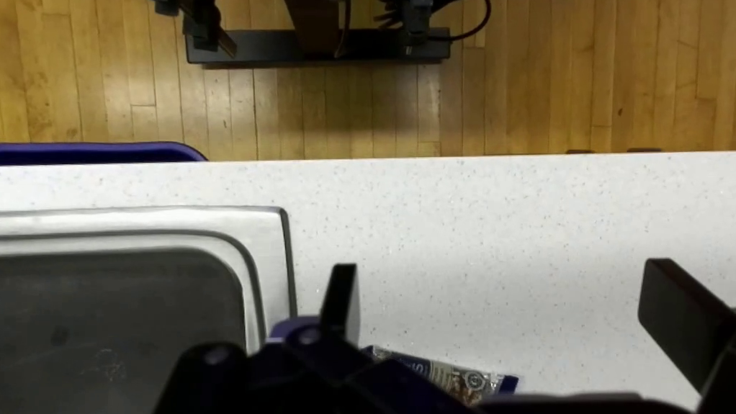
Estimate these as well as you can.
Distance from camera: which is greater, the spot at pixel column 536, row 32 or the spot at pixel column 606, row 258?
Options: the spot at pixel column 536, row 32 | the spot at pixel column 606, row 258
the spot at pixel column 536, row 32
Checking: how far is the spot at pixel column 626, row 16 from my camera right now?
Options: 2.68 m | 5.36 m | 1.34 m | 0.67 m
1.34 m
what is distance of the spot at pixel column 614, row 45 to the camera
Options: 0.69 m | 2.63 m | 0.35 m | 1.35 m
1.35 m
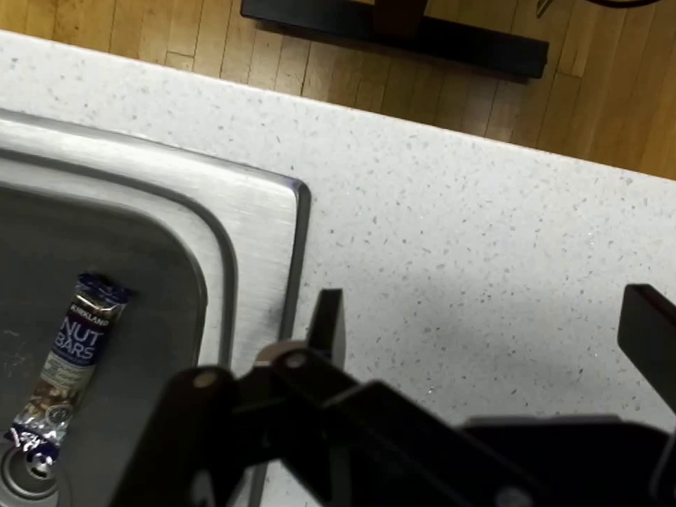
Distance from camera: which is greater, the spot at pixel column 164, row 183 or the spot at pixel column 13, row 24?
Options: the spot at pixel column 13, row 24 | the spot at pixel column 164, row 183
the spot at pixel column 13, row 24
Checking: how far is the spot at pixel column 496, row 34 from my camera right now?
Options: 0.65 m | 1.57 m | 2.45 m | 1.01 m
1.01 m
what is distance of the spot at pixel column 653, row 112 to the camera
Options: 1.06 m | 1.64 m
1.06 m
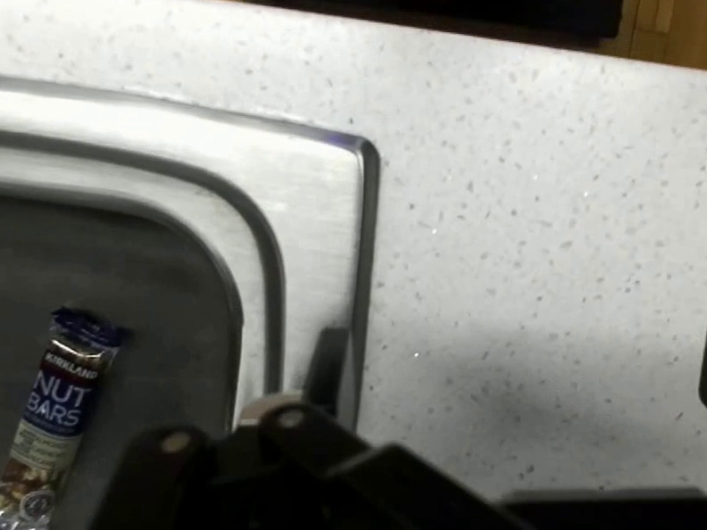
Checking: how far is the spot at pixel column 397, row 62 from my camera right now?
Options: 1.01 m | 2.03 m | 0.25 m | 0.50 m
0.25 m
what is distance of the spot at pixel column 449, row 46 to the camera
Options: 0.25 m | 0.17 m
0.25 m
